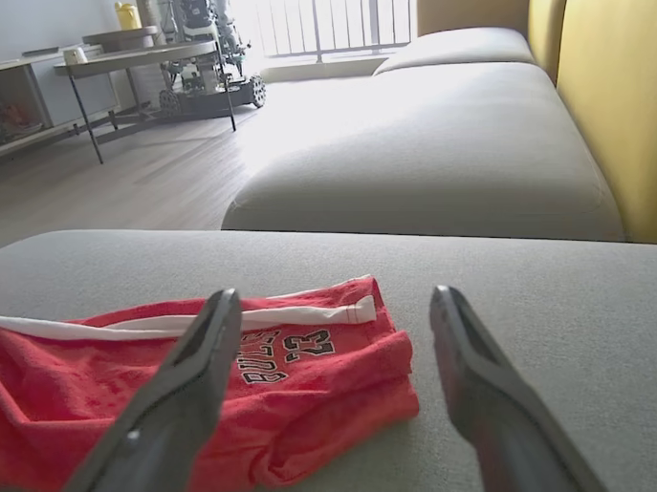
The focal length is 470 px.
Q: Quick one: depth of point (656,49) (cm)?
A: 55.3 cm.
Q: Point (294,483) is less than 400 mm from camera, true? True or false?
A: True.
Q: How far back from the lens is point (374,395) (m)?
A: Around 0.245 m.
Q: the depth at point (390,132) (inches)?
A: Its depth is about 33.3 in.
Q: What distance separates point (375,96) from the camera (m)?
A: 1.176 m.
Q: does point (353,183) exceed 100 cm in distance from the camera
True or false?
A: False.
